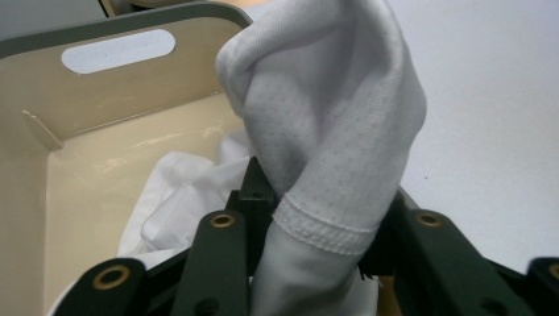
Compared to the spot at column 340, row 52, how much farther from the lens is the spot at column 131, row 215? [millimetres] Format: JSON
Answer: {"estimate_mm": 132}
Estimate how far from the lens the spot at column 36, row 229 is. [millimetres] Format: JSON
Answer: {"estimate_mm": 191}
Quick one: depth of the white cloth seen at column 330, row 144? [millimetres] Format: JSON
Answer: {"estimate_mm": 70}
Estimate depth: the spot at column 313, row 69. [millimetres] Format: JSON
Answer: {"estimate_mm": 81}
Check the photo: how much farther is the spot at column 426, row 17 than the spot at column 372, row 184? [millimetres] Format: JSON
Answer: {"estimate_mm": 328}
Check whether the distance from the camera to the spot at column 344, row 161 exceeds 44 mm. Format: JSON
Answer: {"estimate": true}
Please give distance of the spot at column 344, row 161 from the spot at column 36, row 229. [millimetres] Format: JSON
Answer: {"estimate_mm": 223}
